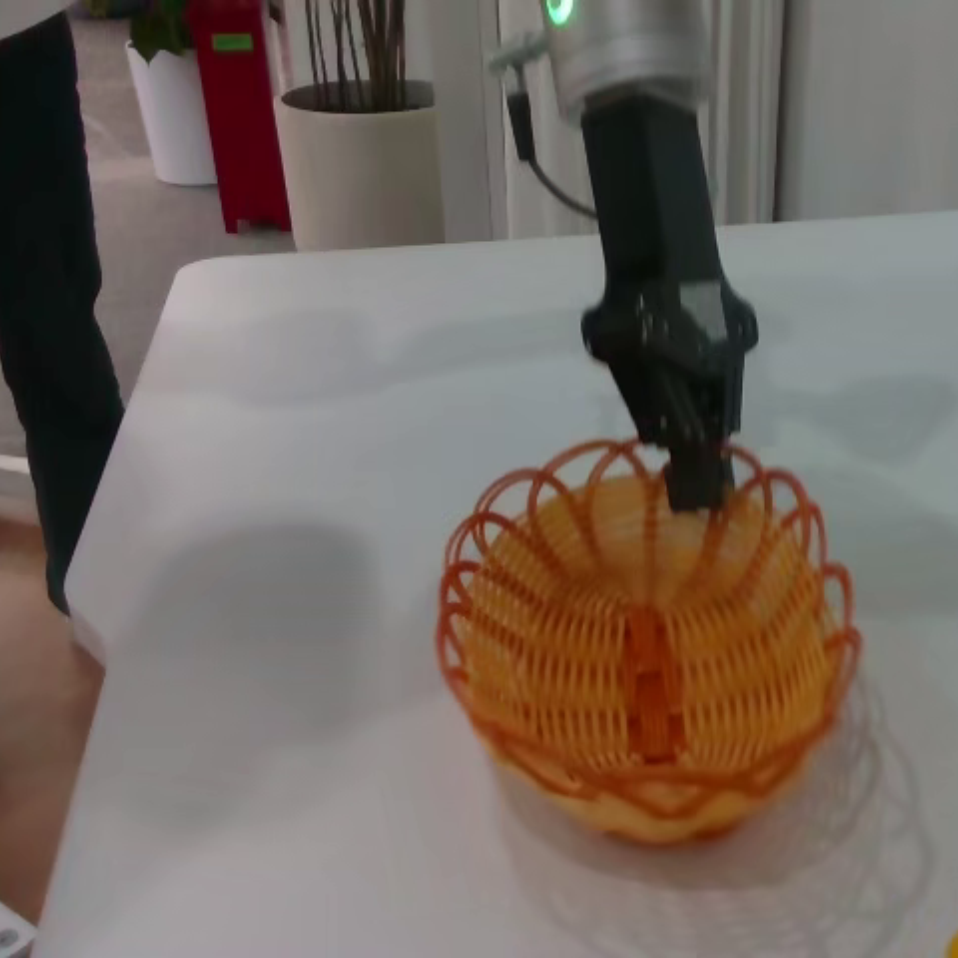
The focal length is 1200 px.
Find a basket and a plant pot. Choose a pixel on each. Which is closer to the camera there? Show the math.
Basket: pixel (647, 659), depth ≈ 37.9 cm
Plant pot: pixel (168, 84), depth ≈ 277.0 cm
Compare the depths: 37.9 < 277.0
Closer to the camera: basket
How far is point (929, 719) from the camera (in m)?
0.370
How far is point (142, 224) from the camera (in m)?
2.762
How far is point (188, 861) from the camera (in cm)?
32.1
